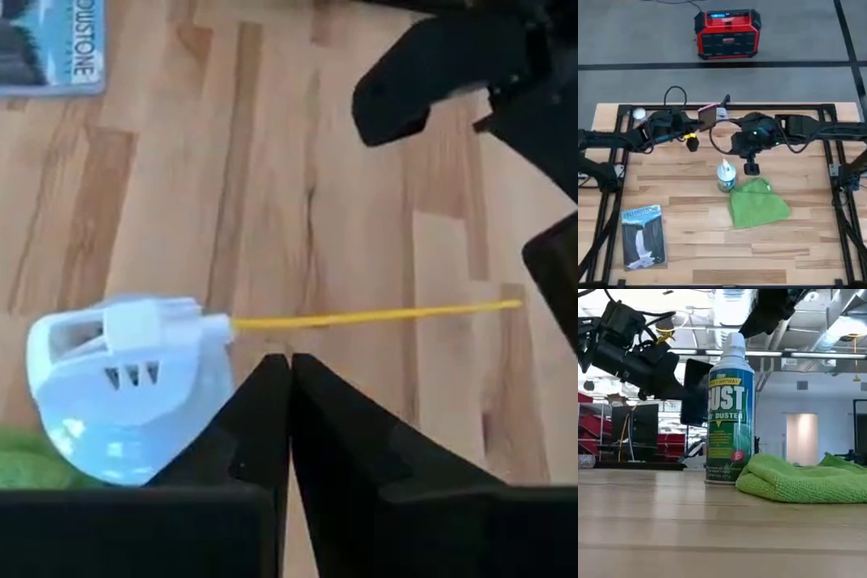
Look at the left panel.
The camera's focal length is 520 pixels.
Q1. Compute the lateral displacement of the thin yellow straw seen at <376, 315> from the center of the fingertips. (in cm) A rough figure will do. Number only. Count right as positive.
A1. 9

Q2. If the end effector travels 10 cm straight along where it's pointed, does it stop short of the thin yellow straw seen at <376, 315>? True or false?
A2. True.

